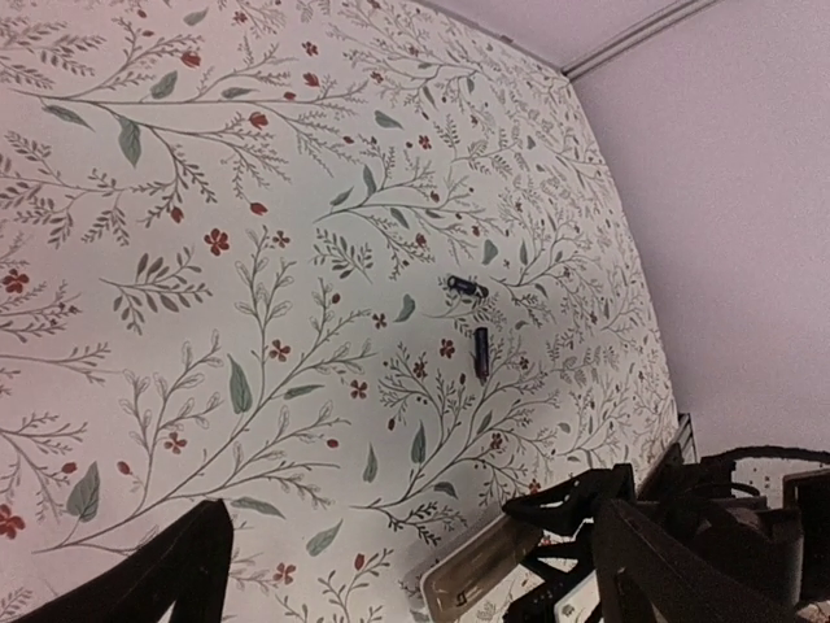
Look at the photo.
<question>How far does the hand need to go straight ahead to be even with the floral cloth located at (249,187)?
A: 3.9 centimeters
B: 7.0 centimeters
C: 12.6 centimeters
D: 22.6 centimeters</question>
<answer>D</answer>
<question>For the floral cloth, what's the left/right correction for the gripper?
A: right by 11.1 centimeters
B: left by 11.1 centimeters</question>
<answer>B</answer>
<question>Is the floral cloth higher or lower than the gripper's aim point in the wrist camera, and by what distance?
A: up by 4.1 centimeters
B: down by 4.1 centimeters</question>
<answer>A</answer>
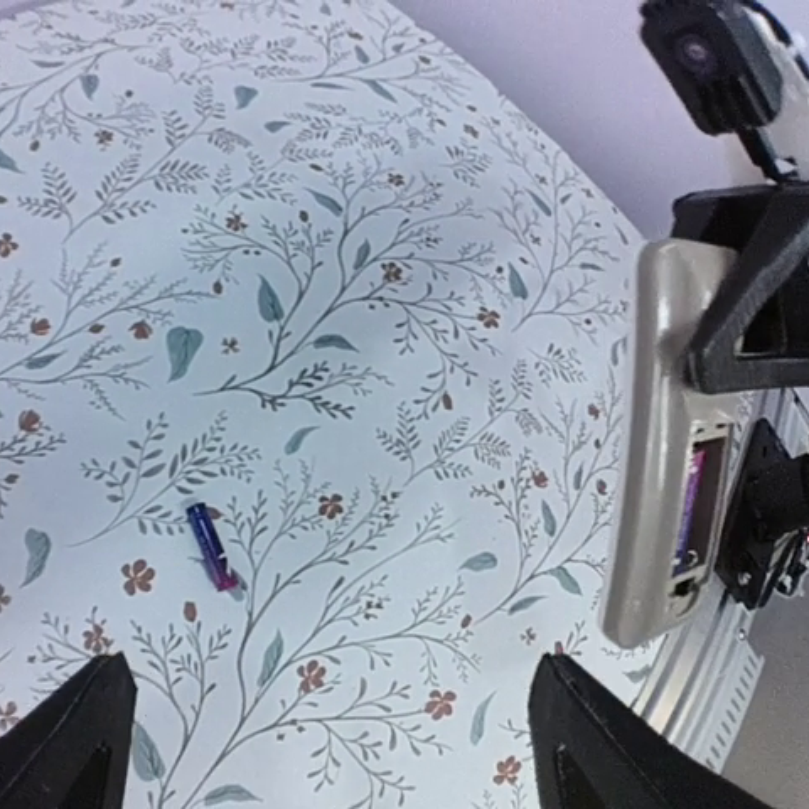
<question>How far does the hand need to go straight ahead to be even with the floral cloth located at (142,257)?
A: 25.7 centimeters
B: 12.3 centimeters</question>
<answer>A</answer>
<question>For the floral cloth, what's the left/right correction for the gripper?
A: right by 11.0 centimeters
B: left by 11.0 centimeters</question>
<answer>B</answer>
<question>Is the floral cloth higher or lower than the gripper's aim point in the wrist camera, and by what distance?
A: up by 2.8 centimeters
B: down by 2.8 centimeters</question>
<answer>A</answer>
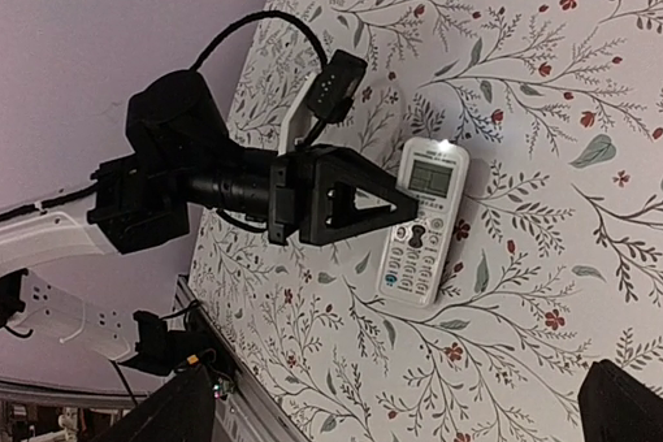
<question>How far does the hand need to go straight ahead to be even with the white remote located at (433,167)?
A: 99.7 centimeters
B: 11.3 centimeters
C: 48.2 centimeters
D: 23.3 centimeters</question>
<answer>D</answer>
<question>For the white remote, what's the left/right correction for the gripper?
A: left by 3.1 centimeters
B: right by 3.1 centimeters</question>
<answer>B</answer>
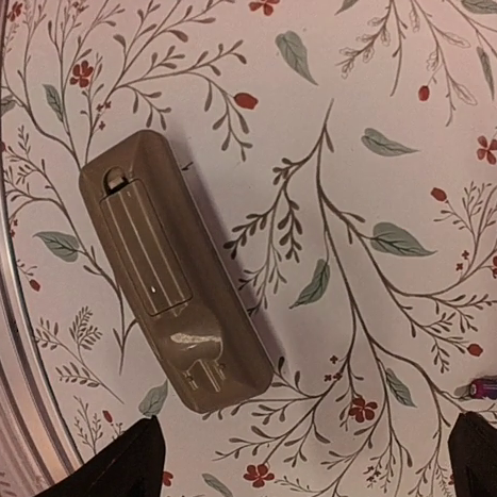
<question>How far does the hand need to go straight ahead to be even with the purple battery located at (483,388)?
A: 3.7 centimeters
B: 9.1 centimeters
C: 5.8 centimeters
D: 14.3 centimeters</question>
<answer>C</answer>
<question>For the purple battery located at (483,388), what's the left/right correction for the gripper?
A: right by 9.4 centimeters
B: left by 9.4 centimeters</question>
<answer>A</answer>
